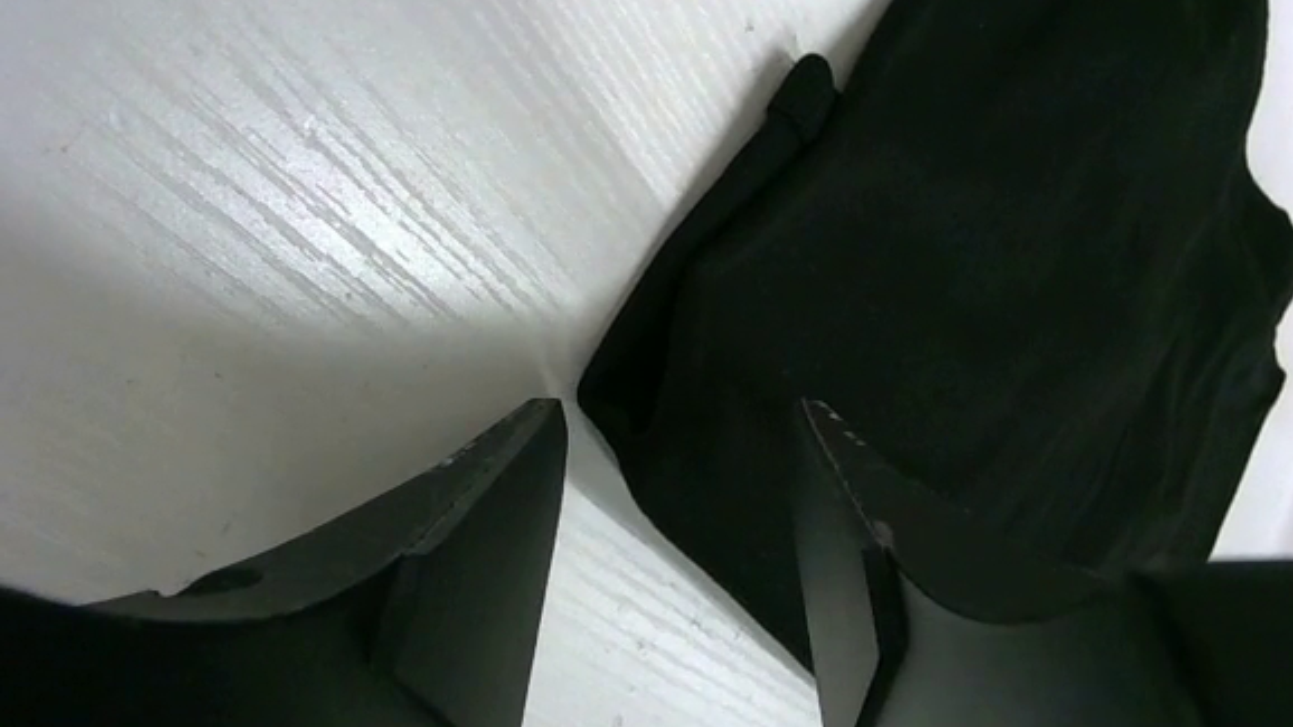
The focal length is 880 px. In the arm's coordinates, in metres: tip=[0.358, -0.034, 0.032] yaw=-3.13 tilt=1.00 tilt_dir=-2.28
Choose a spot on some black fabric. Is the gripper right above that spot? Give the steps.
Black fabric: pixel (1012, 253)
Spot straight below the gripper: (600, 399)
Offset right in the picture ≈ 0.150 m
Offset up in the picture ≈ 0.015 m
Picture right, in the arm's axes = (cos(yaw), sin(yaw)) = (cos(-3.13), sin(-3.13)) = (-1.000, -0.012)
Picture up, in the arm's axes = (-sin(yaw), cos(yaw)) = (0.012, -1.000)
Move = offset right × picture right + offset up × picture up = 0.150 × (-1.000, -0.012) + 0.015 × (0.012, -1.000) = (-0.150, -0.017) m
Goal = tip + move = (0.358, -0.034) + (-0.150, -0.017) = (0.208, -0.051) m
Distance to move = √((-0.150)² + (-0.017)²) = 0.151 m
Lined up (within 0.02 m)? 0.151 ≥ 0.02, so no
